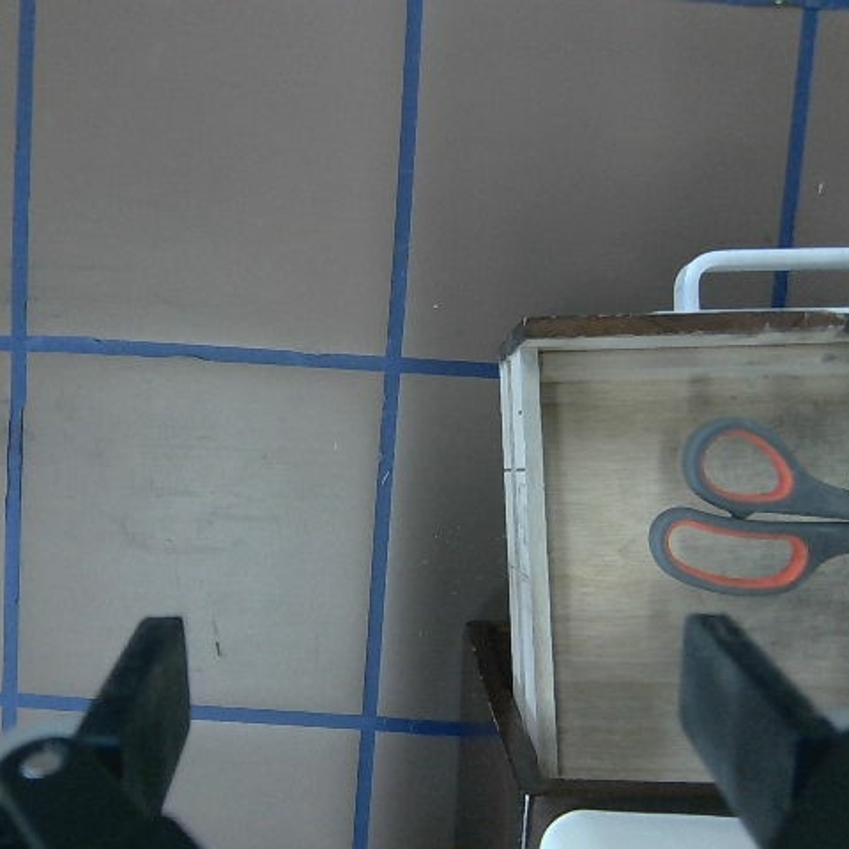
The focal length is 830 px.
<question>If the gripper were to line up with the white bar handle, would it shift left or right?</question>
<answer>right</answer>
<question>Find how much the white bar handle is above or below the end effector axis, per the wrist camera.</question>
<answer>up: 6.4 cm</answer>
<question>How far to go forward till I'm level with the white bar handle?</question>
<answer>about 25.4 cm</answer>
